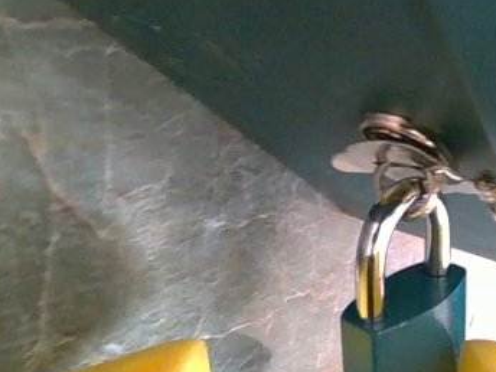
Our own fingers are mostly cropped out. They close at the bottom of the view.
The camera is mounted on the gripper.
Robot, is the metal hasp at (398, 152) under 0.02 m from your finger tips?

no

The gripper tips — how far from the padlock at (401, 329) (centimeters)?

1.8 cm away.

